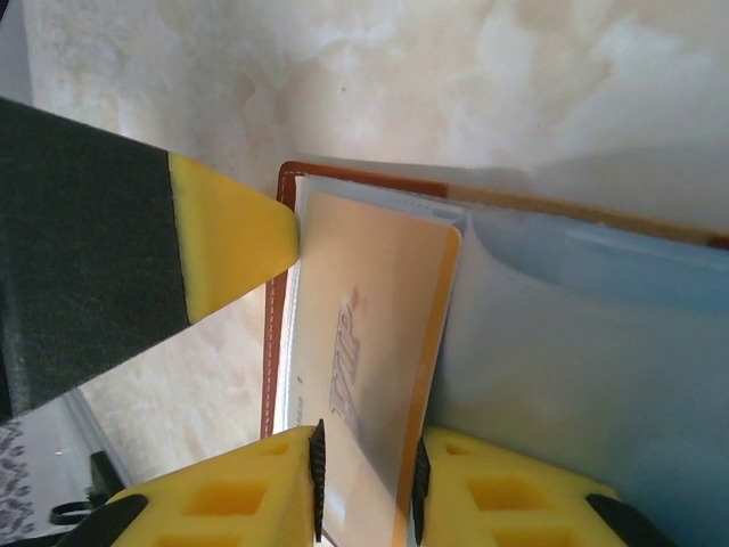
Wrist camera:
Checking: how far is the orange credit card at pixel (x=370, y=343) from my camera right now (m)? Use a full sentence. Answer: The camera sees the orange credit card at pixel (x=370, y=343) at a depth of 0.099 meters.
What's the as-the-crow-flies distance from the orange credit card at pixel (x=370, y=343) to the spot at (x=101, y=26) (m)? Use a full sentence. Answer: The segment joining the orange credit card at pixel (x=370, y=343) and the spot at (x=101, y=26) has a length of 0.242 meters.
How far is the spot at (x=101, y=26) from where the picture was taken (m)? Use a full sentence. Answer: From where the picture was taken, the spot at (x=101, y=26) is about 0.232 meters away.
